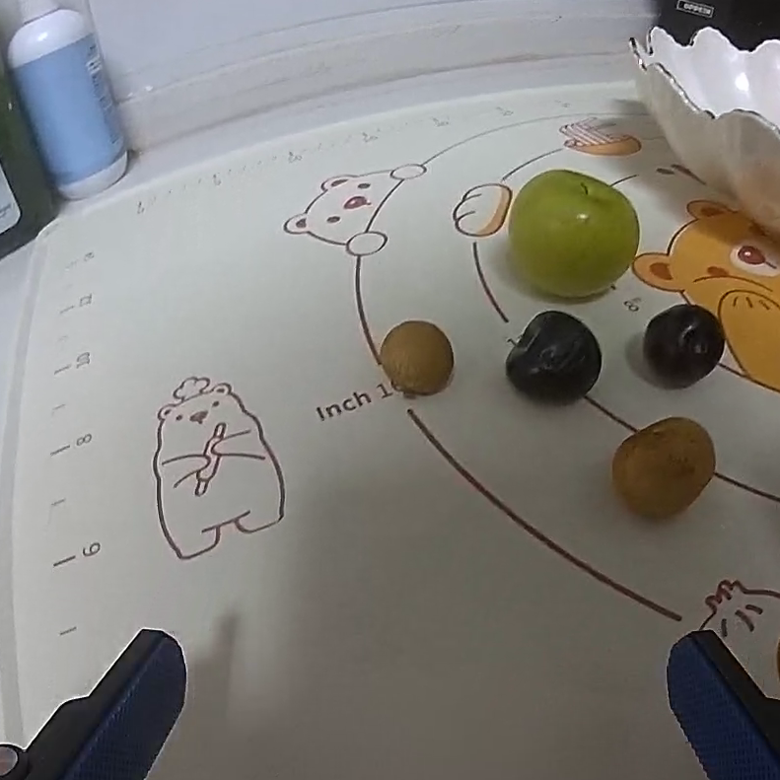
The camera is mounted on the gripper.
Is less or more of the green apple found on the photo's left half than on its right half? Less.
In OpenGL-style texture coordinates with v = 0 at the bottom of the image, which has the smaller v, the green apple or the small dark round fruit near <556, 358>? The small dark round fruit.
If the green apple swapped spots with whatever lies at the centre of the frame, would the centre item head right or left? Right.
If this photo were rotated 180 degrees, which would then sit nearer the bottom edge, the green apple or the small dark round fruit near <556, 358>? The green apple.
